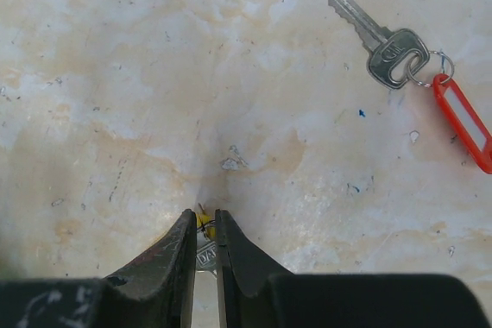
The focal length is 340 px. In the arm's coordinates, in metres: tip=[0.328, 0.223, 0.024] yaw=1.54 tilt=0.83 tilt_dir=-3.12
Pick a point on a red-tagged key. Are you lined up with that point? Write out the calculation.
Red-tagged key: pixel (469, 128)
Spot straight below the gripper: (209, 212)
Gap right in the image: about 0.110 m
Gap up in the image: about 0.039 m
Image right, in the arm's axes = (cos(yaw), sin(yaw)) = (cos(1.54), sin(1.54)) = (0.031, 1.000)
Image up, in the arm's axes = (-sin(yaw), cos(yaw)) = (-1.000, 0.031)
Move = gap right * image right + gap up * image up = 0.110 * (0.031, 1.000) + 0.039 * (-1.000, 0.031) = (-0.036, 0.111) m
Target = tip + move = (0.328, 0.223) + (-0.036, 0.111) = (0.292, 0.334) m
Distance to move = sqrt((-0.036)^2 + 0.111^2) = 0.117 m
Lined up (within 0.02 m)? 0.117 >= 0.02, so no
